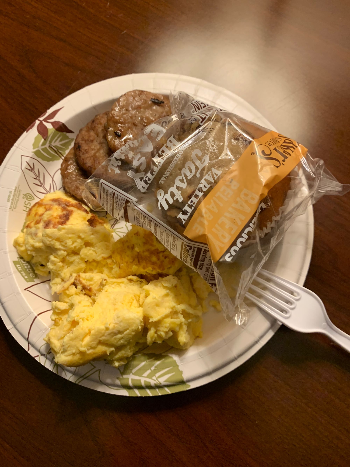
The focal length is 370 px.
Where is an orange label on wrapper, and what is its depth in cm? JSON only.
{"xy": [242, 191], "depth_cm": 23.1}
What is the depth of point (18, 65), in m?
0.344
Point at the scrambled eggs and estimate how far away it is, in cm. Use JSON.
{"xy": [108, 285], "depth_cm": 27.3}
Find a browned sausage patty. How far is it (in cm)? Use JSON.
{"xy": [134, 116], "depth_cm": 28.7}
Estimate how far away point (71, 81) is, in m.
0.342
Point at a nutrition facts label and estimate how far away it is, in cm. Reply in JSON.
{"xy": [159, 230], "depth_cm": 25.1}
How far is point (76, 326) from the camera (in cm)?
25.4
